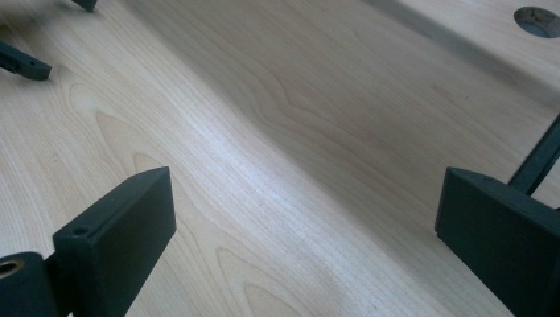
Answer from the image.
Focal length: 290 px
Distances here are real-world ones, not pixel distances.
pixel (x=245, y=161) → pixel (x=262, y=254) length: 0.063 m
closer: pixel (x=254, y=231) or pixel (x=299, y=94): pixel (x=254, y=231)
straight-line distance pixel (x=254, y=231) to pixel (x=197, y=288): 0.045 m
pixel (x=62, y=29) to pixel (x=299, y=94) straight line: 0.221 m
pixel (x=288, y=245) z-depth: 0.173 m
farther object (pixel (x=262, y=254) | pixel (x=62, y=29)): pixel (x=62, y=29)
